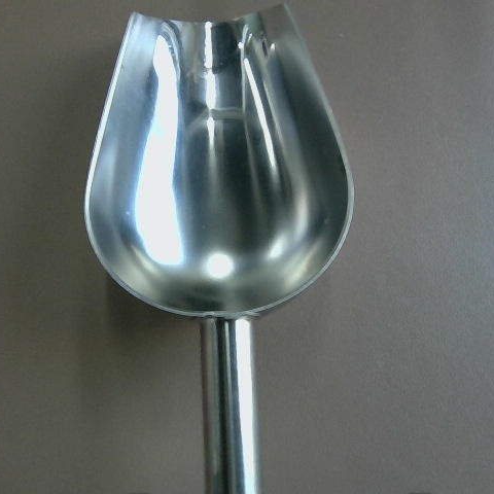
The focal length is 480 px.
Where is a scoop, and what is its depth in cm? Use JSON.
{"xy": [219, 189], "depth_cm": 19.4}
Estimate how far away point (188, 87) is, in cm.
20.6
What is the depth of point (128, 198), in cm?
17.8
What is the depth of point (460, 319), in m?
0.202
